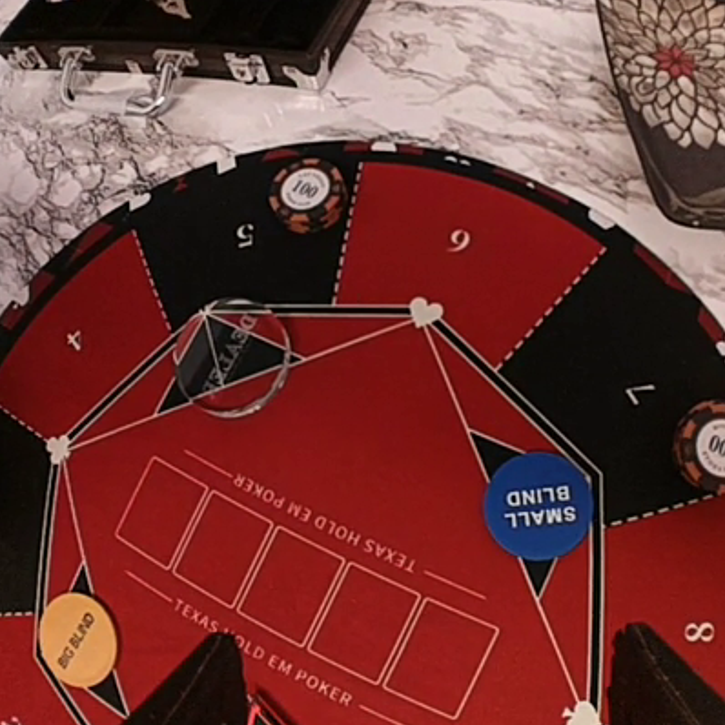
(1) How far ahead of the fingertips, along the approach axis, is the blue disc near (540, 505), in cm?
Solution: 14.8 cm.
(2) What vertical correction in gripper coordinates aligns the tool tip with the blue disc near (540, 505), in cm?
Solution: 9.2 cm down.
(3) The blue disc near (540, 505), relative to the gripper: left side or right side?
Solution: Right.
